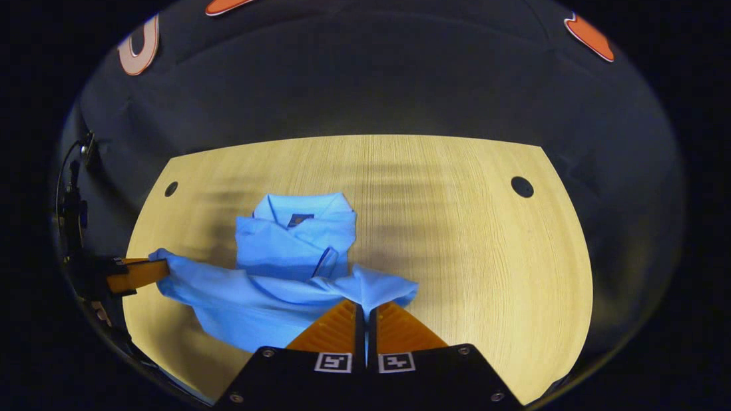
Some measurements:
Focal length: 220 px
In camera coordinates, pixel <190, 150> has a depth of 448 millimetres.
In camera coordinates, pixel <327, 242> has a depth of 304 millimetres.
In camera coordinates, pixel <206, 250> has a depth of 312 millimetres.
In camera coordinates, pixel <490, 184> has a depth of 362 millimetres.
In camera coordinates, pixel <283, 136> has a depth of 446 millimetres.
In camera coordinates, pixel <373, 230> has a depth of 324 millimetres.
